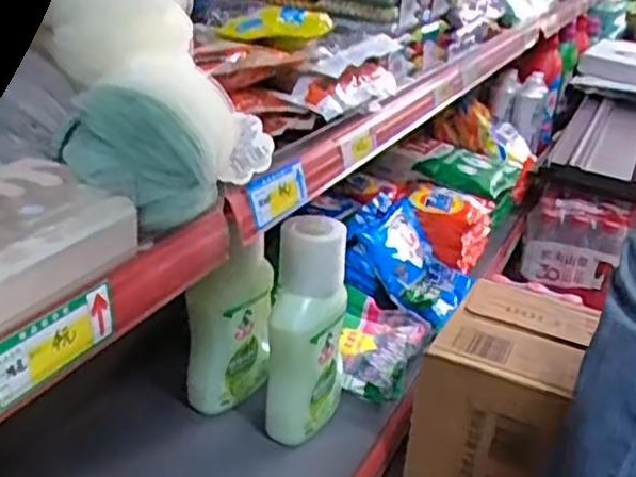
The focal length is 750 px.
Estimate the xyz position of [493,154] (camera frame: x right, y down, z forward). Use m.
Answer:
(0.367, -0.175, 1.549)

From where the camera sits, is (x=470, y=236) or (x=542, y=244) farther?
(x=542, y=244)

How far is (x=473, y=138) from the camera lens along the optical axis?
1.567 m

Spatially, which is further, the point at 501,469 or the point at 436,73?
the point at 436,73

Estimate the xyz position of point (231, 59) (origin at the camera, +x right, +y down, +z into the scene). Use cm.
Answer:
(-6.9, -14.4, 60.0)

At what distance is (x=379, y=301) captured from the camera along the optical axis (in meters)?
1.124

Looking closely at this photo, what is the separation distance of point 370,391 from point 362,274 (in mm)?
211

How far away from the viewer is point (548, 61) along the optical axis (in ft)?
5.787

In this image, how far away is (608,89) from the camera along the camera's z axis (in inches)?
78.51

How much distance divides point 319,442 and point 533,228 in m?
0.732

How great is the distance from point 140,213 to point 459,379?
1.471 feet

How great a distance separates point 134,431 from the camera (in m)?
0.875

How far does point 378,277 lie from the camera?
1.118 metres

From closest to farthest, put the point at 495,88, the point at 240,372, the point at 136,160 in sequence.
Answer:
1. the point at 136,160
2. the point at 240,372
3. the point at 495,88

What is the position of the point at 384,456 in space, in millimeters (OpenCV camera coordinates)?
(77, 254, 871)

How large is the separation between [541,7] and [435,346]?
3.335 feet

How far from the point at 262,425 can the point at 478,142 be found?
884 millimetres

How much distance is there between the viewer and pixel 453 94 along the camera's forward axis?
1.013 meters

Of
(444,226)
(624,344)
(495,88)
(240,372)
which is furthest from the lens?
(495,88)

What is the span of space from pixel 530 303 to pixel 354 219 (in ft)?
1.257

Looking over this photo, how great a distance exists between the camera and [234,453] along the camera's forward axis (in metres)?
0.886

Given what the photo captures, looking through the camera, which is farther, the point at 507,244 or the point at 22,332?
the point at 507,244

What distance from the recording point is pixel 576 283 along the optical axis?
1446 mm
